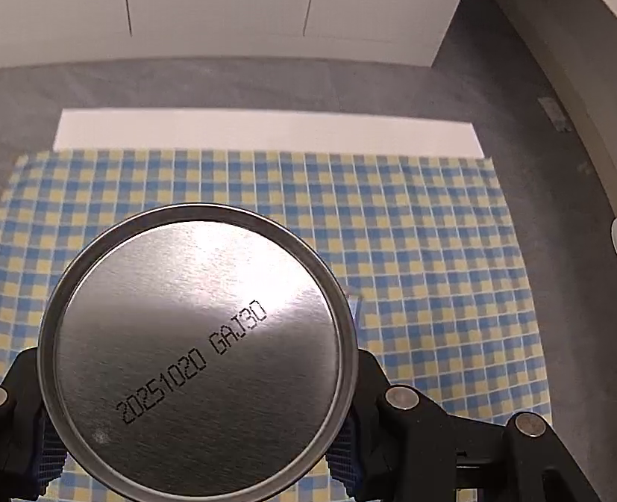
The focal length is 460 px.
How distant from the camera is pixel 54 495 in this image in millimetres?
326

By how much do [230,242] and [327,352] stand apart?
3.0 centimetres

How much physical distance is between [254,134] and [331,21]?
0.811 m

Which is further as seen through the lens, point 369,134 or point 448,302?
point 369,134

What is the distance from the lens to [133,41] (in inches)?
43.80

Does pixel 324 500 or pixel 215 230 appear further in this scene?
pixel 324 500

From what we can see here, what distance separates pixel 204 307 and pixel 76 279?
2.6 centimetres

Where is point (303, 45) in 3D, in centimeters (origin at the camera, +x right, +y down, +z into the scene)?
(0.4, -58.7, 124.3)

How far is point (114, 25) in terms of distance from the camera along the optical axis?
3.423 ft

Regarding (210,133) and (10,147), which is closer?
(210,133)

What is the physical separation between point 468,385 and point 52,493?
420 mm

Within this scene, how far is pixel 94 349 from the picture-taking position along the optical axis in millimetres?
79

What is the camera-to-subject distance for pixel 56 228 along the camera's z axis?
1.411 feet

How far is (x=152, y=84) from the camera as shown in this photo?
1.139 m

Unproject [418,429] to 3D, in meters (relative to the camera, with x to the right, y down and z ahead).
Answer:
(0.022, 0.033, 0.080)

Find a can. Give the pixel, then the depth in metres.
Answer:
[196,354], 0.084 metres

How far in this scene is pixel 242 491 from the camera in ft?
0.252

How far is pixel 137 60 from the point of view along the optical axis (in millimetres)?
1165
